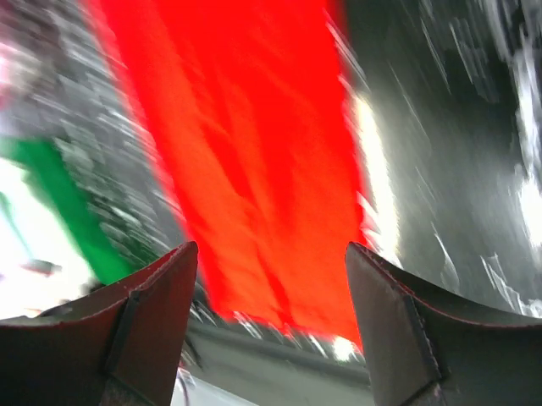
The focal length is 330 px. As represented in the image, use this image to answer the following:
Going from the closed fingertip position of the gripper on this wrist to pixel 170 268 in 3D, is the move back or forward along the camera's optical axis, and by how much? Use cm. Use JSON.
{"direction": "back", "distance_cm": 3.7}

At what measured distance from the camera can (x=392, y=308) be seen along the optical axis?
0.094 metres

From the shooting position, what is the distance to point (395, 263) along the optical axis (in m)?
0.266

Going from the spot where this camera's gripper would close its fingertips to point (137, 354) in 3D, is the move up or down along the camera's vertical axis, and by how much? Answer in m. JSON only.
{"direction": "down", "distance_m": 0.019}

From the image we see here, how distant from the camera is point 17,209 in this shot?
59.3cm

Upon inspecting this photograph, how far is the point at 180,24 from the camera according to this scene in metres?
0.286

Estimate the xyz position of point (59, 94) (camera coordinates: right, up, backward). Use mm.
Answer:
(-305, 160, -466)

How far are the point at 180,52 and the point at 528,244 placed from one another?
308 mm

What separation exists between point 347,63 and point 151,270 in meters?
0.186

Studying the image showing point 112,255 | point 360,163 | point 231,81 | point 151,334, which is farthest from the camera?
point 112,255

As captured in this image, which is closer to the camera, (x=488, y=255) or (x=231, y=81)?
(x=488, y=255)

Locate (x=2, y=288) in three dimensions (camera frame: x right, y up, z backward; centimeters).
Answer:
(-50.6, -15.1, -60.9)

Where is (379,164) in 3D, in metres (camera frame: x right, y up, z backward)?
(0.076, 0.030, -0.239)

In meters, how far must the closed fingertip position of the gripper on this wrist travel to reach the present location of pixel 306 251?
0.171

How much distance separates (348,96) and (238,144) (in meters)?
0.116

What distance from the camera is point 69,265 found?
0.581m

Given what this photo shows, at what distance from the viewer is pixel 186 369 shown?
616 mm

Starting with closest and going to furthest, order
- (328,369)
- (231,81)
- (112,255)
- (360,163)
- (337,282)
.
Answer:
(360,163), (231,81), (337,282), (328,369), (112,255)

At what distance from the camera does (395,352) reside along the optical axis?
0.091 m

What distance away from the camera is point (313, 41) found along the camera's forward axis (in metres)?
0.228

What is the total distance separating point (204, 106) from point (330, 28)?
0.141 metres

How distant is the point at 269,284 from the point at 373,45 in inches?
10.08

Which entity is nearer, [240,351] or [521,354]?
[521,354]

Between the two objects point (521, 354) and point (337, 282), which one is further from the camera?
point (337, 282)

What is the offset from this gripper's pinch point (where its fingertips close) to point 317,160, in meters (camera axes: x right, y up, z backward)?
(0.036, 0.057, -0.117)

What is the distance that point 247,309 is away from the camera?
1.360 feet
